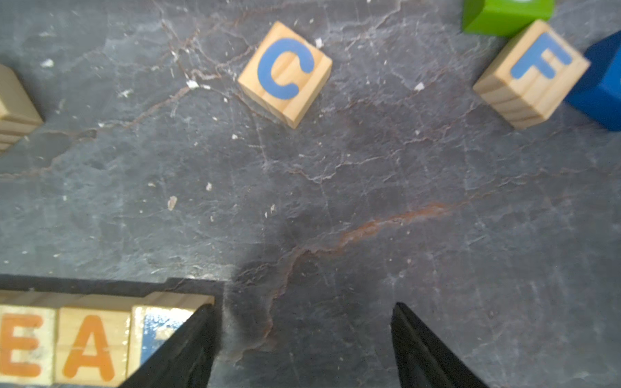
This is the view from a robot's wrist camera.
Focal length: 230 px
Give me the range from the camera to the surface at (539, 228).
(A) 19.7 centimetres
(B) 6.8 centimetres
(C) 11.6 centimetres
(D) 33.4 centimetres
C
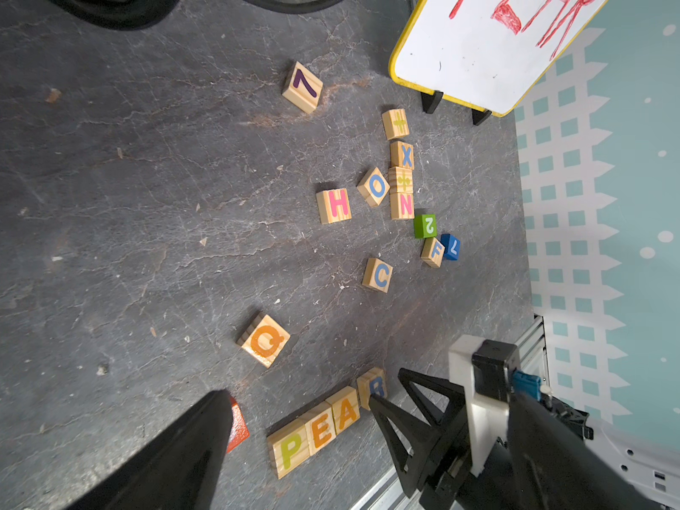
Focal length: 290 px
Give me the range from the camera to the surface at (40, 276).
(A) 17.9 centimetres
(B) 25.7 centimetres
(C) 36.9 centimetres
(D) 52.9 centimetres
A
